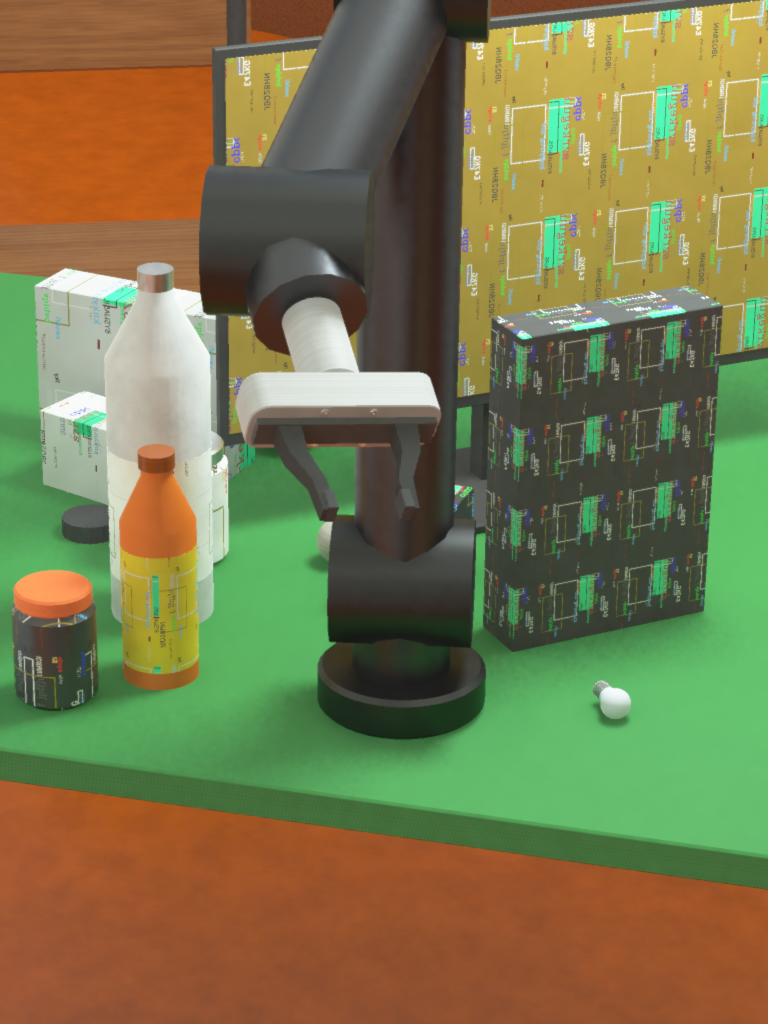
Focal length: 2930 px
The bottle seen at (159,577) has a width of six centimetres.
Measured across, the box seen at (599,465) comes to twenty centimetres.
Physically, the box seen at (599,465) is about twenty-nine centimetres in length.
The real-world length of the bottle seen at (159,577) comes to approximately twenty centimetres.
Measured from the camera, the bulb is two hundred thirty-five centimetres away.
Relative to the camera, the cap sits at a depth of two hundred sixty-five centimetres.
